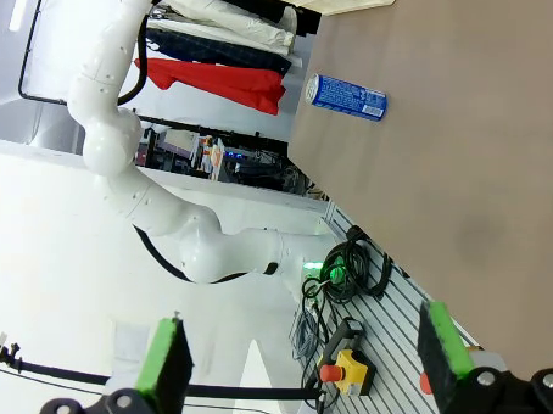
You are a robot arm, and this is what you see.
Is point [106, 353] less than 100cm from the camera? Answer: no
